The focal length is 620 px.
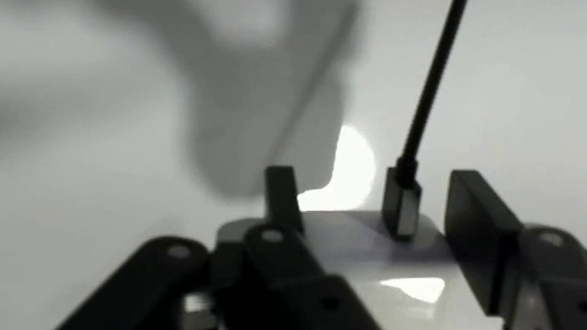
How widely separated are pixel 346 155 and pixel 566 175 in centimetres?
9.1

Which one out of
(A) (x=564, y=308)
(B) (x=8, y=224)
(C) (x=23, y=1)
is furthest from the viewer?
(B) (x=8, y=224)

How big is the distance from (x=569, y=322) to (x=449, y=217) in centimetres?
7.5

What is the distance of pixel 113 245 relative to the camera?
0.688 feet

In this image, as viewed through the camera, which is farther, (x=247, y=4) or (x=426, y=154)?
(x=426, y=154)

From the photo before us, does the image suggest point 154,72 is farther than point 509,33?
No

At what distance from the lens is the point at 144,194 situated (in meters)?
0.203

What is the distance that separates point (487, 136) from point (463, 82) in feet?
0.083

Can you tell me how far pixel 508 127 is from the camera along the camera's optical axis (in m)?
0.224

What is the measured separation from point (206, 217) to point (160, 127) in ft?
0.122

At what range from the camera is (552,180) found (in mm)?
242

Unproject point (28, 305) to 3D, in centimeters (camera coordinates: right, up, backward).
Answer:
(-9.2, -4.8, -21.3)

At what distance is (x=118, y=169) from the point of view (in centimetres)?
19.7

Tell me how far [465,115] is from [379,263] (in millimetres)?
82

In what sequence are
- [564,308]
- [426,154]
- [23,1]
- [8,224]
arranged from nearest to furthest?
[564,308] < [23,1] < [8,224] < [426,154]

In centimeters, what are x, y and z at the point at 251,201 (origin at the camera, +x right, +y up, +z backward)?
(-1.5, -1.2, -21.3)

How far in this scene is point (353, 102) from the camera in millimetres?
205

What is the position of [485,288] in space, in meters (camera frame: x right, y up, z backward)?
(0.043, -0.028, -0.144)

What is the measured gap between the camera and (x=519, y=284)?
0.407 feet

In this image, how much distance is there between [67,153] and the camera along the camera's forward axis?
0.625 ft

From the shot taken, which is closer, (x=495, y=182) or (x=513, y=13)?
(x=513, y=13)

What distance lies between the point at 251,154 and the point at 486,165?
8.9 centimetres

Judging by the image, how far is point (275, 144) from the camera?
8.07 inches
